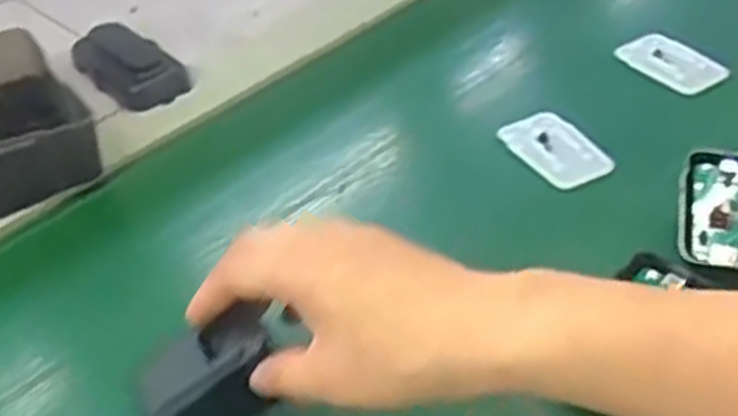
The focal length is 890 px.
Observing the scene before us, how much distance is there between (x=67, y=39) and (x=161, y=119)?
0.145 metres

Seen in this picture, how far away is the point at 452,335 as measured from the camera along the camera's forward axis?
0.988ft

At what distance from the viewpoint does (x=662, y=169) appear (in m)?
0.624

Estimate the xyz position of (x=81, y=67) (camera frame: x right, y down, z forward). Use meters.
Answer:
(-0.216, -0.105, 0.653)

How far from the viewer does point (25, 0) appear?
74.2 centimetres

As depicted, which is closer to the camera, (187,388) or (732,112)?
(187,388)

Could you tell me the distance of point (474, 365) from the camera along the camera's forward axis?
11.81 inches

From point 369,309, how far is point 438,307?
24 mm

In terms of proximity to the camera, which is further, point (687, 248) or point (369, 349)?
point (687, 248)

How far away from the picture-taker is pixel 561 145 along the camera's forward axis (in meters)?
0.555

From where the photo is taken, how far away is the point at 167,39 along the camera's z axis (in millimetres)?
684

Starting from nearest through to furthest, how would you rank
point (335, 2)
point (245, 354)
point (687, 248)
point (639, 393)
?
point (639, 393), point (245, 354), point (687, 248), point (335, 2)

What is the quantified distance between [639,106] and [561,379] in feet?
1.226

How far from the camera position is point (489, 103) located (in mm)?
649

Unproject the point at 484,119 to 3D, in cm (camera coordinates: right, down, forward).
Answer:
(8.4, -6.5, 64.9)

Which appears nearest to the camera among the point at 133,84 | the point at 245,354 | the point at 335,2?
the point at 245,354

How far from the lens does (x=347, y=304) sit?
0.313m

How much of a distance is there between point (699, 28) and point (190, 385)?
2.288 ft

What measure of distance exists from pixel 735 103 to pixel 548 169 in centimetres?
14.3

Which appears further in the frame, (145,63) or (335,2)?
(335,2)

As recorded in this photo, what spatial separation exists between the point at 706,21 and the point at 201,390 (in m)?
0.701

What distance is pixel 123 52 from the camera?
2.049 ft

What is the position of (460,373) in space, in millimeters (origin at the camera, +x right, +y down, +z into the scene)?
(30, 55, 302)
